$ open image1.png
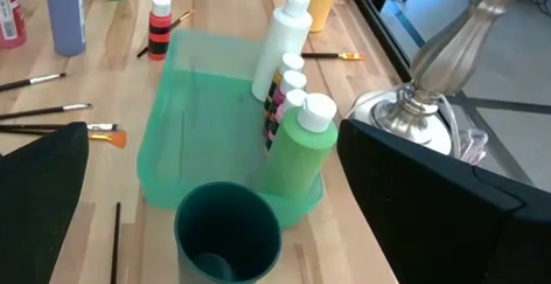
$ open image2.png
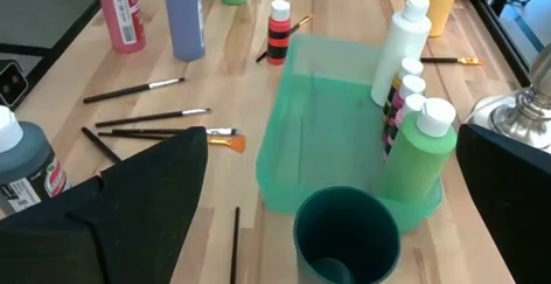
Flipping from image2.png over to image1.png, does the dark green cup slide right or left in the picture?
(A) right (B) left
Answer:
B
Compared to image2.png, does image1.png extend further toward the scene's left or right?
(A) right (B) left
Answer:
A
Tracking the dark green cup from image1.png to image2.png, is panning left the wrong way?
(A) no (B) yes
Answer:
B
